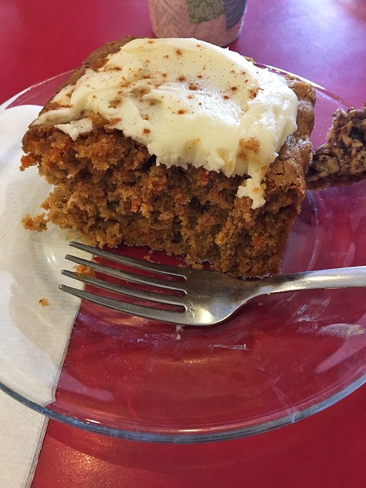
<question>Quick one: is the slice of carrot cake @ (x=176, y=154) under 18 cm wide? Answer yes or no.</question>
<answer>yes</answer>
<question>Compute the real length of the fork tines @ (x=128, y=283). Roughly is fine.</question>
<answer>around 4 cm</answer>
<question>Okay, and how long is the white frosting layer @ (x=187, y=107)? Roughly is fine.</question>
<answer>around 8 cm</answer>
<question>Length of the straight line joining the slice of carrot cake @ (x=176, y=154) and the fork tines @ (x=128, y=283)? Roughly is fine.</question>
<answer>around 5 cm</answer>
